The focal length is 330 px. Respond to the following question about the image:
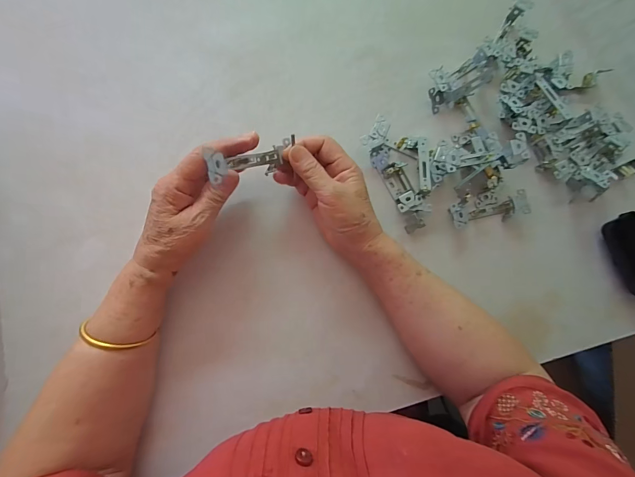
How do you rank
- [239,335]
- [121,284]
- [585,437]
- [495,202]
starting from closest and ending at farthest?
[585,437] → [121,284] → [239,335] → [495,202]

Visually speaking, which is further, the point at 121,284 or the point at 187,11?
the point at 187,11

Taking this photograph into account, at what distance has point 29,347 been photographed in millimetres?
368

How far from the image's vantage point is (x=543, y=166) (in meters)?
0.437

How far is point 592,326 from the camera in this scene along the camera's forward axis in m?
0.424

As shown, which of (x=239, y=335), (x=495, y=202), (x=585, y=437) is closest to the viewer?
(x=585, y=437)

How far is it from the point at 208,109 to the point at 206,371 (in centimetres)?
31.4

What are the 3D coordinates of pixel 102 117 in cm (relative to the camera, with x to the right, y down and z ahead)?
(-26.0, -14.7, 40.9)

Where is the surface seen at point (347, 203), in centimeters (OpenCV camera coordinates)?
(3.1, -3.5, 32.9)

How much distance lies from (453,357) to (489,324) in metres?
0.051

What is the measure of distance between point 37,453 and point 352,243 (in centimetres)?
32.8

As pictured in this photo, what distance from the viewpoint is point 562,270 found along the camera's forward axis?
43.2 cm

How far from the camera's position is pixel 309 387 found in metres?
0.371

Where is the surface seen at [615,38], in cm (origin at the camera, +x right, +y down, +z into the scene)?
(44.9, -30.0, 47.3)

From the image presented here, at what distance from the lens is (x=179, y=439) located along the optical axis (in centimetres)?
35.2

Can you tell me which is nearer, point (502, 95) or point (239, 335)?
point (239, 335)

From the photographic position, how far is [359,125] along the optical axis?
0.423m

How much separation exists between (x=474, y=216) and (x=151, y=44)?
0.469 meters

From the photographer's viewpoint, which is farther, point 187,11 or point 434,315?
point 187,11

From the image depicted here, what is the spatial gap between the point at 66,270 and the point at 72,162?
125mm

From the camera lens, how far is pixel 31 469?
0.282m

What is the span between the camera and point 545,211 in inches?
17.00

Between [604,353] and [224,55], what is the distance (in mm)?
990
